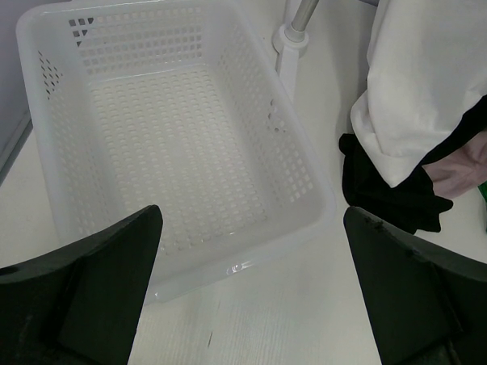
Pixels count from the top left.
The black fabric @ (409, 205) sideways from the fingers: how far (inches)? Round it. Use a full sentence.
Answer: The side-to-side move that centers the gripper on the black fabric @ (409, 205) is 8 inches to the right.
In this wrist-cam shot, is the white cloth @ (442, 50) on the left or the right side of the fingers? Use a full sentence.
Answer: From the hand's current position, the white cloth @ (442, 50) is to the right.
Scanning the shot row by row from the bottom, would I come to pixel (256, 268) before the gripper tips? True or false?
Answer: True.
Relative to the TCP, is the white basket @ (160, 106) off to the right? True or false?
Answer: false
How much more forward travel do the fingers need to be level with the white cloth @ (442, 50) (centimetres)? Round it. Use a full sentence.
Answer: The gripper's remaining advance to be level with the white cloth @ (442, 50) is 31 centimetres.
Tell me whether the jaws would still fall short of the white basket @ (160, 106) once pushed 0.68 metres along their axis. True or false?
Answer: false
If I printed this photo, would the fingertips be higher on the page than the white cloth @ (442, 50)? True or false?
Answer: False.
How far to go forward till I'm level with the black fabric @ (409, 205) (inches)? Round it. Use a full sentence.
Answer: Along the gripper's pointing direction, the black fabric @ (409, 205) lies ahead of the fingertips by 7 inches.
